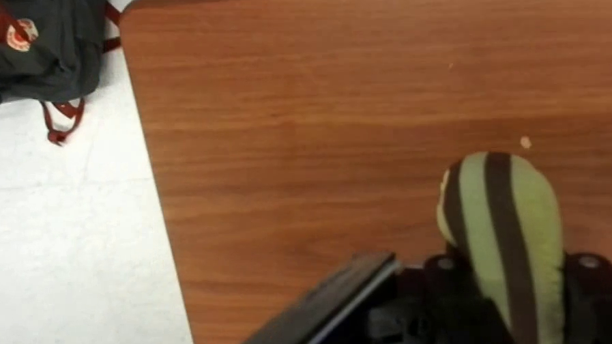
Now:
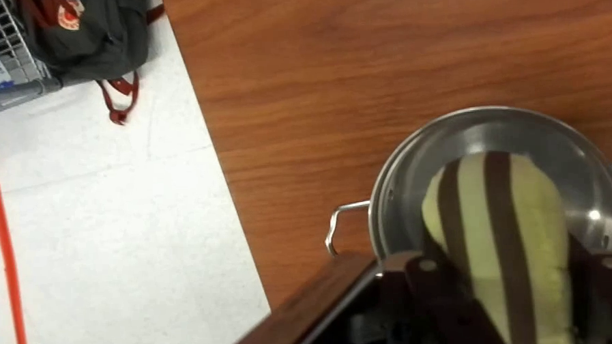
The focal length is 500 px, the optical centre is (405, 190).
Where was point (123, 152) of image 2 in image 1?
[57, 172]
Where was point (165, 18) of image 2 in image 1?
[121, 50]
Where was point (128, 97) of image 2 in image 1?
[71, 120]
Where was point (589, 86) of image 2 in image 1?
hidden
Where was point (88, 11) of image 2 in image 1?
[42, 36]
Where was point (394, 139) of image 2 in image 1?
hidden
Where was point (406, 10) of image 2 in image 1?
[359, 253]
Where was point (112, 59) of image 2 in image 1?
[59, 83]
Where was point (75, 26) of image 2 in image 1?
[24, 48]
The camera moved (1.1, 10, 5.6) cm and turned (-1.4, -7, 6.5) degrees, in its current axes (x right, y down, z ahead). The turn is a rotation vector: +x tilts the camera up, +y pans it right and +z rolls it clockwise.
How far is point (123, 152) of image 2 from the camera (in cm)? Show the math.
Match in image 1: (57, 172)
Lens distortion: small
Without the rotation = (57, 172) rotated by (1.4, 7, -6.5) degrees = (140, 195)
Parallax in y = 195 - 152 = 43 px
Pixels from centre = 195 - 190 = 5 px
Depth = (focal length * move down - pixels from centre * move ahead) / parallax = (500 * 10 - 5 * 5.6) / 43 = (5000 - 28) / 43 = 4972 / 43 = 115.6 cm
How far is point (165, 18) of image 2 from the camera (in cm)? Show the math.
Match in image 1: (121, 50)
Lens distortion: small
Without the rotation = (121, 50) rotated by (1.4, 7, -6.5) degrees = (182, 74)
Parallax in y = 74 - 18 = 56 px
Pixels from centre = 74 - 190 = -116 px
Depth = (focal length * move down - pixels from centre * move ahead) / parallax = (500 * 10 - (-116) * 5.6) / 56 = (5000 - (-649.6)) / 56 = 5649.6 / 56 = 100.9 cm
